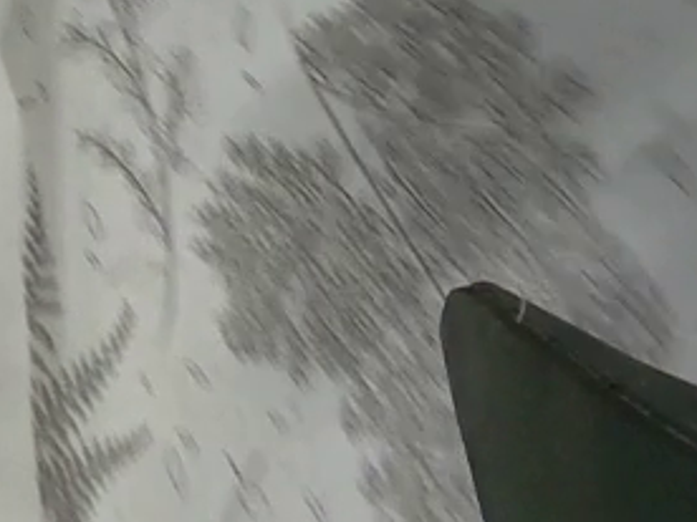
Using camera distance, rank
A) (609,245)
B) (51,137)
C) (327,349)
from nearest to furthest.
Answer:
1. (609,245)
2. (327,349)
3. (51,137)

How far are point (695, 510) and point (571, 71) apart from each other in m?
0.117

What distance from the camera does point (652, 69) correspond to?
0.189 metres

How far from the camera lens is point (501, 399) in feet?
0.445

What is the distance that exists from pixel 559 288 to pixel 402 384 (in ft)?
0.118

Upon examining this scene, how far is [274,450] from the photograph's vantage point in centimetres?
23.2

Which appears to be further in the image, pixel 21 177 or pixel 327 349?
pixel 21 177

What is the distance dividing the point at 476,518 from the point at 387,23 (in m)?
0.093

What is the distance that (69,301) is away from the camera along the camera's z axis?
0.254 meters

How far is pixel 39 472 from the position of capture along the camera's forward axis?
0.264m

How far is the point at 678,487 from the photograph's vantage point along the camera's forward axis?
0.308 feet

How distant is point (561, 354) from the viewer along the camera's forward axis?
11.8 cm

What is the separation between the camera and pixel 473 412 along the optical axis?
0.147m

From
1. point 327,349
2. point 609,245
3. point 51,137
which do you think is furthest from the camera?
point 51,137

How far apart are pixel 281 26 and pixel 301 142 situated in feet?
0.078

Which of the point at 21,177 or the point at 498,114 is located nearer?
the point at 498,114

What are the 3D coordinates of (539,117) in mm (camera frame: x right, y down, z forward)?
(32, -25, 198)

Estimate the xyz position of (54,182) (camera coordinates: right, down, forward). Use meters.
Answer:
(-0.070, -0.018, 0.252)

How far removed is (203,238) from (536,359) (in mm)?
122

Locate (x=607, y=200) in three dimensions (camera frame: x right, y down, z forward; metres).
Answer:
(0.042, -0.011, 0.195)

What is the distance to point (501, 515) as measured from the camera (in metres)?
0.137

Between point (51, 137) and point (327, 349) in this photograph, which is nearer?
point (327, 349)
